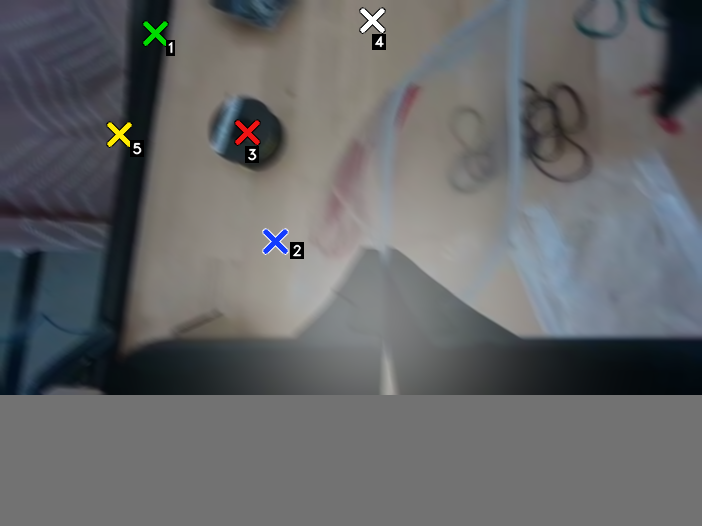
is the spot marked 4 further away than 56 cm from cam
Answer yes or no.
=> no
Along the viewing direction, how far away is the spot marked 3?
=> roughly 35.9 cm
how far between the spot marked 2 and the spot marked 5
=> roughly 103.3 cm
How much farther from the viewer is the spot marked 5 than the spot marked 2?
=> roughly 75.1 cm
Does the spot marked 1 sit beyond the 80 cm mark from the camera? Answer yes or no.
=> no
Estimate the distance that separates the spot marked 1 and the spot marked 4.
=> roughly 25.2 cm
